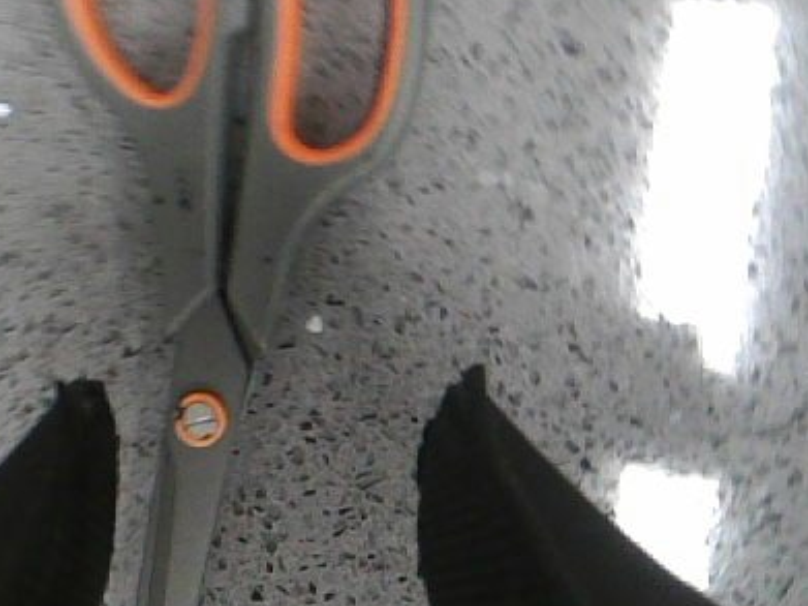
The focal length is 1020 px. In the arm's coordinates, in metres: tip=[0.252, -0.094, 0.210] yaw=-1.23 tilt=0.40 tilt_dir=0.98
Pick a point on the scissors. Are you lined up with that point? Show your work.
Scissors: pixel (224, 265)
Going straight down, the gripper lands at: (372, 320)
Error right in the picture ≈ -0.028 m
Error up in the picture ≈ 0.010 m
Picture right, in the arm's axes = (cos(yaw), sin(yaw)) = (cos(-1.23), sin(-1.23)) = (0.334, -0.942)
Picture up, in the arm's axes = (-sin(yaw), cos(yaw)) = (0.942, 0.334)
Move = error right × picture right + error up × picture up = -0.028 × (0.334, -0.942) + 0.010 × (0.942, 0.334) = (0.000, 0.030) m
New position = tip + move = (0.252, -0.094) + (0.000, 0.030) = (0.252, -0.064) m
Length of the move = √(0.000² + 0.030²) = 0.030 m
Lined up (within 0.02 m)? 0.030 ≥ 0.02, so no
